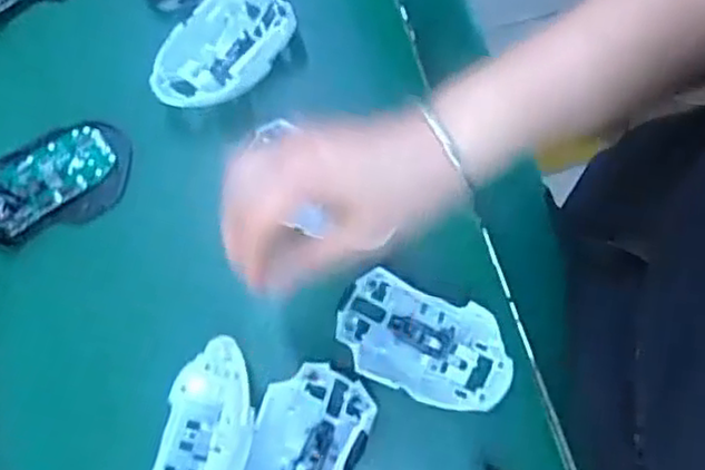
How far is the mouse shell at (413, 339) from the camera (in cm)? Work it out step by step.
Endpoints: (338, 311), (513, 378)
Real span ≈ 12.3 cm
Span in pixels = √((513 − 338)² + (378 − 311)²) = 187 px
Focal length ≈ 780 px
Distance = focal length × real span ÷ span in pixels = 780 × 12.3 ÷ 187 = 51.3 cm
